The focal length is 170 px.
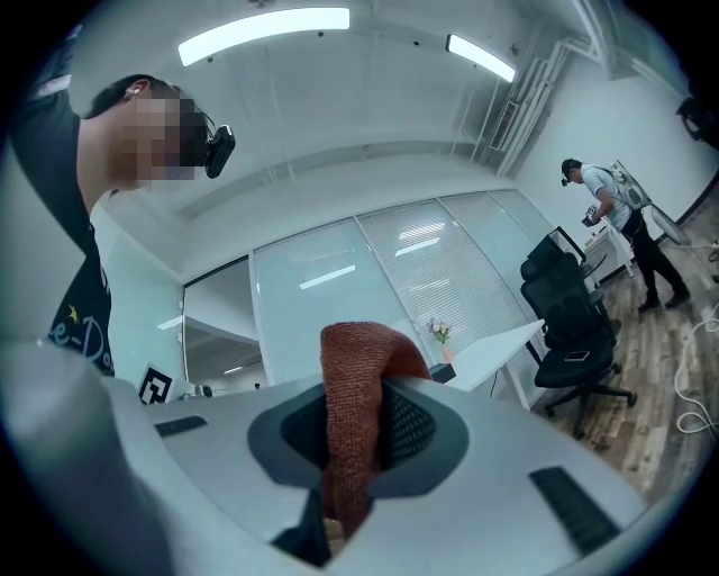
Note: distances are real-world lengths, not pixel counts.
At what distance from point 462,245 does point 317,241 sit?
1.536 meters

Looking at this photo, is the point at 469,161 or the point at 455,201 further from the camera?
the point at 469,161

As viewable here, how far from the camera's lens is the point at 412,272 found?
1.477 meters

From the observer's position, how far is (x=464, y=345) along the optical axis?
1.184 meters

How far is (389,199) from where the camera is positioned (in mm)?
1954

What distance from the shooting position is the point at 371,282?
56.22 inches

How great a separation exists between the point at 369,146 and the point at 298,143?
1.167 m

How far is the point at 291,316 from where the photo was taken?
4.217 ft

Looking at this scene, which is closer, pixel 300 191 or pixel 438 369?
pixel 438 369

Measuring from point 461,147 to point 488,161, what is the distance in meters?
0.817

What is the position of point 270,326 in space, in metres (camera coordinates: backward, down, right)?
(-1.243, 0.329, -0.729)

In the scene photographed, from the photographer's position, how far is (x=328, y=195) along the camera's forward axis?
6.502 ft

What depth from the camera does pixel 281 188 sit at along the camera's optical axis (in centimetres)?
208.4

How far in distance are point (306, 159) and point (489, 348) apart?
3.085m

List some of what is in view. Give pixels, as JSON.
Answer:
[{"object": "cloth", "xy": [351, 419]}]

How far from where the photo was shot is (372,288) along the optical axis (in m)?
1.404

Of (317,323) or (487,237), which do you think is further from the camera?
(487,237)

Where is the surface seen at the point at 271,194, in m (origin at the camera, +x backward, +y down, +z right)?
(-2.029, -1.280, -1.252)
